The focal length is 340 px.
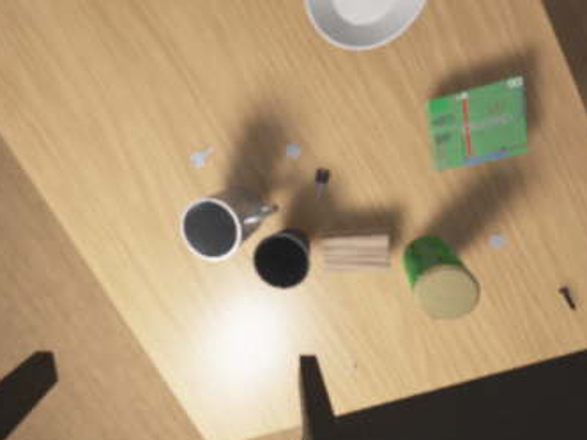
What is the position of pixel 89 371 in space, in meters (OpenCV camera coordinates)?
(-1.009, 0.751, 1.539)

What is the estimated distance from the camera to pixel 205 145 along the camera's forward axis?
0.51 metres

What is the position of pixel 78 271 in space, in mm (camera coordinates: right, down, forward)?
(-953, 229, 1406)

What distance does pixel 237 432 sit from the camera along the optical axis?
0.63 meters

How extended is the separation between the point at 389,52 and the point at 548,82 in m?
0.18

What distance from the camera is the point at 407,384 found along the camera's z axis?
537 millimetres

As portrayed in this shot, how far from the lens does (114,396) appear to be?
1.55 m

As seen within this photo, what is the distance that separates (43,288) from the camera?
57.87 inches

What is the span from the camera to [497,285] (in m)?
0.48

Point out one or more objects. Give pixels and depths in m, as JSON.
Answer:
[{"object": "box", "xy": [478, 124], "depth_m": 0.410}, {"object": "key", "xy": [322, 179], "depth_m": 0.485}, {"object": "mug", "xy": [218, 225], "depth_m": 0.518}, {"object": "block", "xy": [356, 250], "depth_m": 0.462}, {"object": "can", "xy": [439, 280], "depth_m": 0.368}, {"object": "cup", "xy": [283, 258], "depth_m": 0.522}]

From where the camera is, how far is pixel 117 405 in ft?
5.11

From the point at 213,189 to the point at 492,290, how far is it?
431 millimetres

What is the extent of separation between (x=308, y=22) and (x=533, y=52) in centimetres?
26.3

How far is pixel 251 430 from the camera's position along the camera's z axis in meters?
0.62
